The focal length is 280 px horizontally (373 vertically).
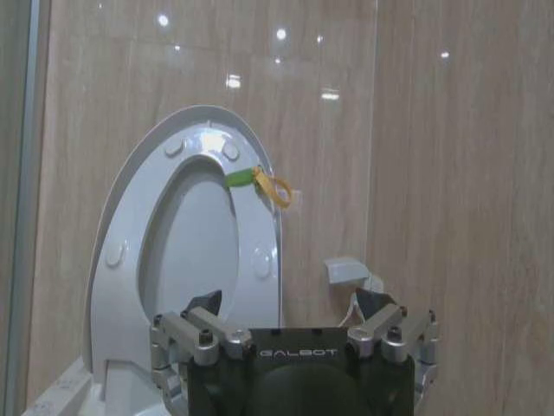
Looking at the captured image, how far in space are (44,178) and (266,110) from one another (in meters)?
0.72

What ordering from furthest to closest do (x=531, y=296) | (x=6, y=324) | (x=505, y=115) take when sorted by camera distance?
(x=6, y=324) → (x=505, y=115) → (x=531, y=296)

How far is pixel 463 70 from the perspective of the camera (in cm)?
51.6

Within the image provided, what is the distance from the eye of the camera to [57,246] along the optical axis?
0.86 meters

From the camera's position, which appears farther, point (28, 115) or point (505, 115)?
point (28, 115)

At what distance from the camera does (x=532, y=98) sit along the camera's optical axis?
1.214 feet

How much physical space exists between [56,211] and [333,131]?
89.8 centimetres

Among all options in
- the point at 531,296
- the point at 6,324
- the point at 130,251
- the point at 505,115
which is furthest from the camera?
the point at 6,324

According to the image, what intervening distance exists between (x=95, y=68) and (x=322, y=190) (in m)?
0.80

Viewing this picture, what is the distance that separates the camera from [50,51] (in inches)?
35.54

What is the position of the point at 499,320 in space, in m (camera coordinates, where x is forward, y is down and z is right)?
(0.400, 0.113, 0.319)

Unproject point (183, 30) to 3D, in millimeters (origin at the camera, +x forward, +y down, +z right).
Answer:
(919, -457, -315)

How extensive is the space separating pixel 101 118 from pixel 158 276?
550mm

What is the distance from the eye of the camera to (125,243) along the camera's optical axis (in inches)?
21.93

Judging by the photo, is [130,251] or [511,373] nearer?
[511,373]

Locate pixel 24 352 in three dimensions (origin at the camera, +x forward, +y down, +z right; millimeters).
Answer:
(829, 305, -757)

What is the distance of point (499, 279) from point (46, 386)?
1.13 m

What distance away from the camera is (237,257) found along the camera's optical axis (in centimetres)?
60.9

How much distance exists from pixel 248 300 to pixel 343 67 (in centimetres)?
69.0

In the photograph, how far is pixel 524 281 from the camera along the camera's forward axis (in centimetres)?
36.5

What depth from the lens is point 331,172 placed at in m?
0.91

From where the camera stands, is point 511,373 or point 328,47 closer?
point 511,373

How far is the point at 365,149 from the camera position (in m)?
0.91
